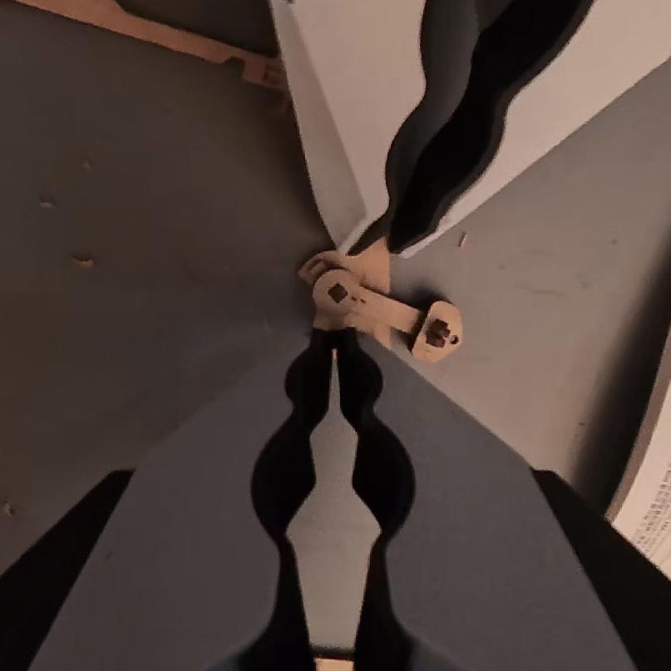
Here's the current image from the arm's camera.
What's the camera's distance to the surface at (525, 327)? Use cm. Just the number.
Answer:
16.5
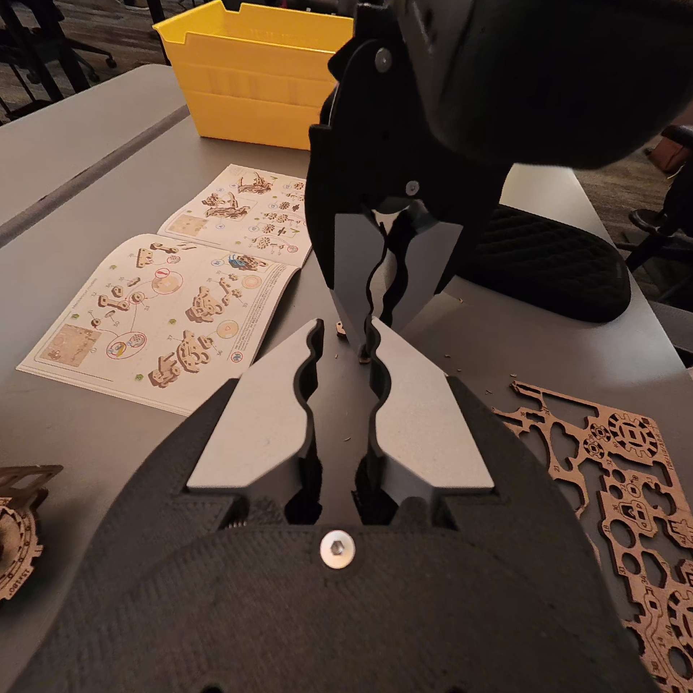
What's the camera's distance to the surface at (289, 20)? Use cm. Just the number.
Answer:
43.0
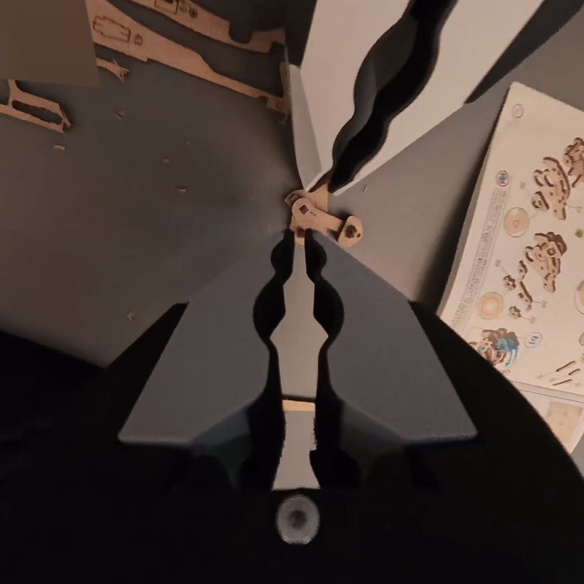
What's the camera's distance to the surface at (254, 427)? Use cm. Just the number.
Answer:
7.4
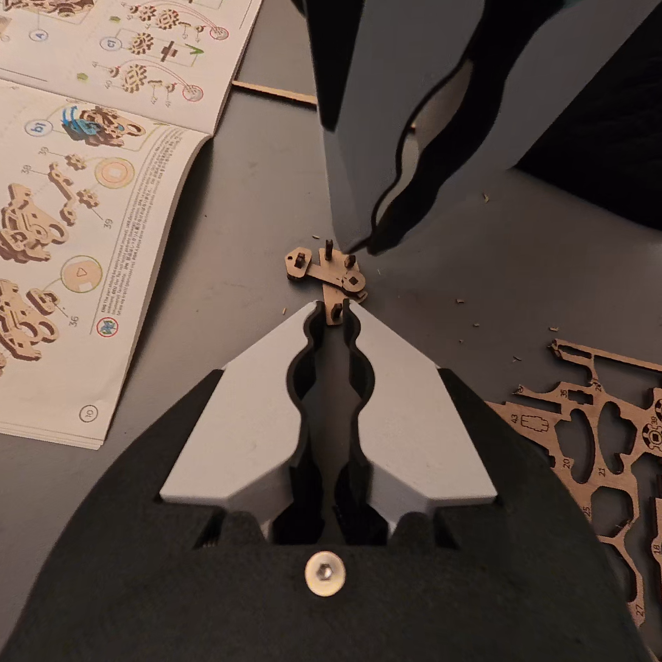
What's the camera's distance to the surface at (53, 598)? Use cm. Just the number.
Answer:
5.1
